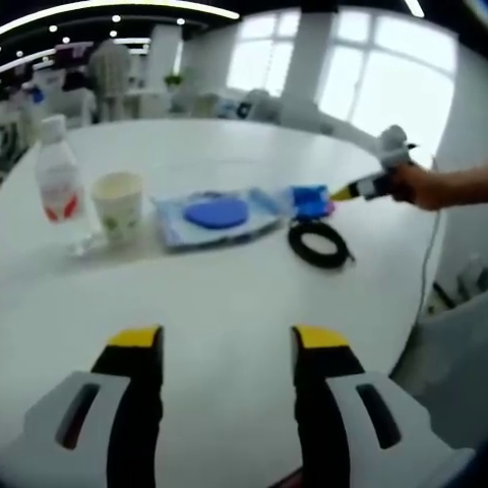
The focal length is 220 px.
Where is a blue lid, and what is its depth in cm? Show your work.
Pixel: (217, 216)
Opposite edges: (184, 213), (247, 213)
Size in pixels = 247 - 184 = 63 px
Physical size ≈ 9.8 cm
Depth = focal length * physical size / size in pixels = 220 * 9.8 / 63 = 34.2 cm
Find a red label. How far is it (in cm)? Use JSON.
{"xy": [68, 208], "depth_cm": 18.7}
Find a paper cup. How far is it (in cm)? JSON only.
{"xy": [119, 204], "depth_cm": 21.3}
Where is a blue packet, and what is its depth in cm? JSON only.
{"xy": [308, 200], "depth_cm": 40.5}
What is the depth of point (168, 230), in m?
0.27
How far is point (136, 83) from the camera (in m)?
4.00
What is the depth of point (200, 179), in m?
0.44
